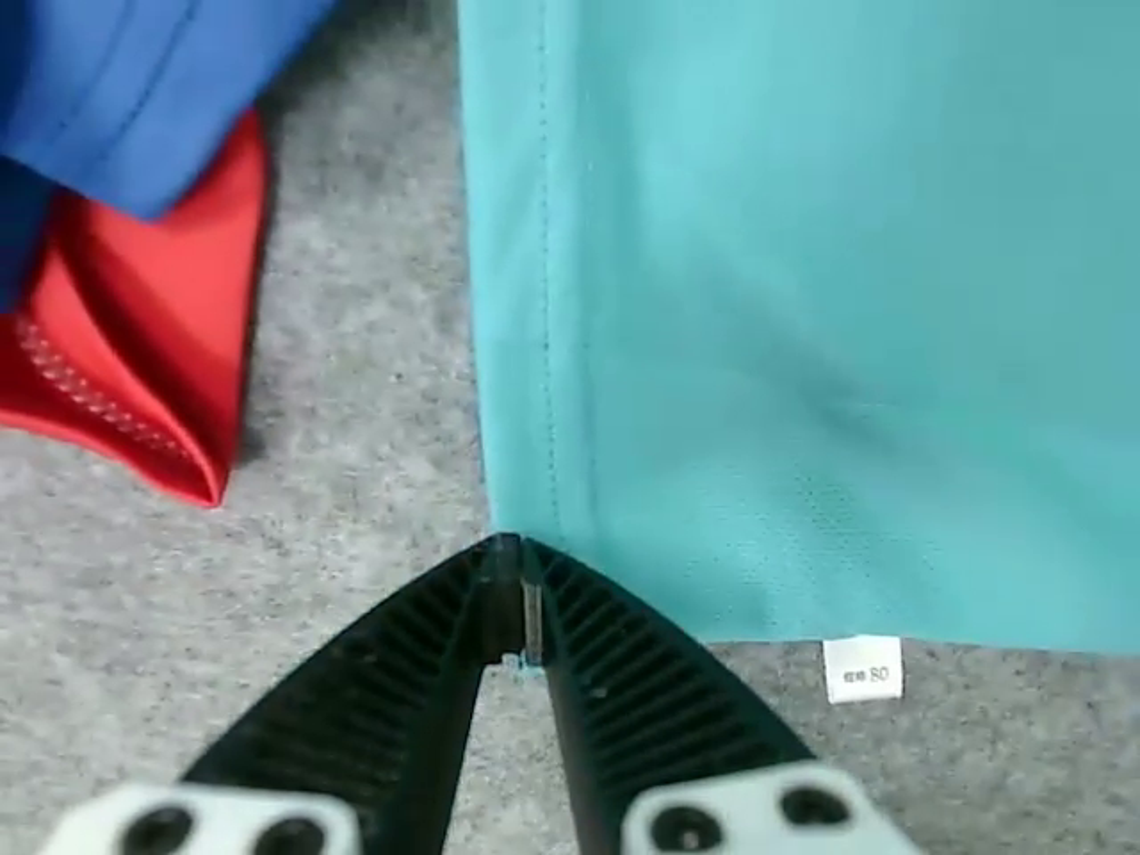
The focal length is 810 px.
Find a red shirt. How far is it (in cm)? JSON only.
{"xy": [125, 355], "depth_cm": 13.1}
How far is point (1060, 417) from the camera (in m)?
0.144
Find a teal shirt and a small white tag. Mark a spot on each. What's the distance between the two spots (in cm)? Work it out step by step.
Teal shirt: pixel (802, 319), depth ≈ 13.5 cm
Small white tag: pixel (864, 674), depth ≈ 17.2 cm
Difference in the image plane ≈ 7.5 cm
Depth difference = 17.2 - 13.5 = 3.7 cm
Distance = √(difference in the image plane² + depth difference²) = √(7.5² + 3.7²) = 8.4 cm
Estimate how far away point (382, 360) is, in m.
0.143
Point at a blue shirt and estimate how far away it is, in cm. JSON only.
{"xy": [145, 72], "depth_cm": 10.4}
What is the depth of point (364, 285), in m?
0.138
